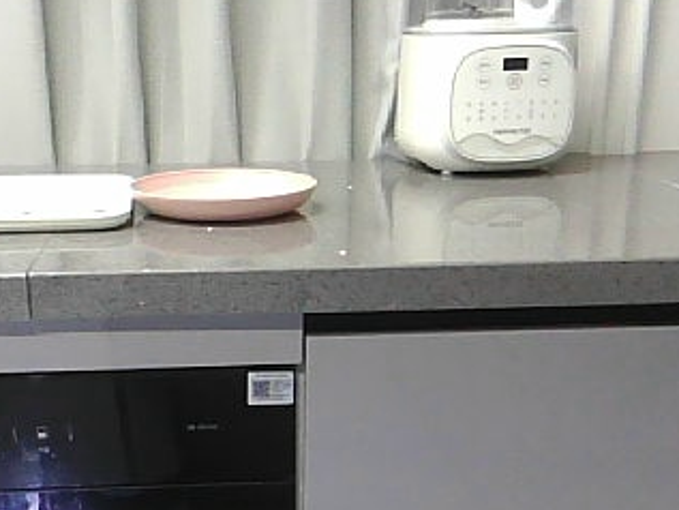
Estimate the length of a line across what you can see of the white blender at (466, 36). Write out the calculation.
Physical size ≈ 20.4 cm
Endpoints: (403, 36), (575, 36)
Size in the image = 575 − 403 = 172 px
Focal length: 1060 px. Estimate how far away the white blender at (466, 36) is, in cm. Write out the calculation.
Distance from the camera = focal length × physical size / size in the image = 1060 × 20.4 / 172 = 125.7 cm
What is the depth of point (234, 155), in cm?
148.2
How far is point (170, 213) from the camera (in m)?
1.052
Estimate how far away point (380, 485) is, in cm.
95.8
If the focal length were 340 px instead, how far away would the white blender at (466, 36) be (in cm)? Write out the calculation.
Distance from the camera = focal length × physical size / size in the image = 340 × 20.4 / 172 = 40.3 cm
